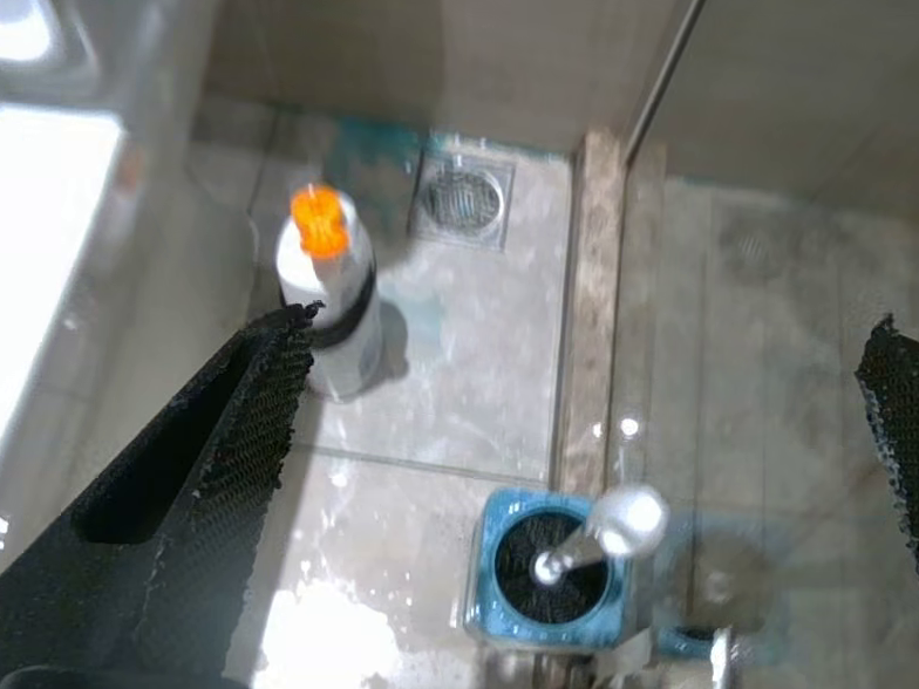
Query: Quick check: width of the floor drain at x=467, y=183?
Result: About 3.8 inches across.
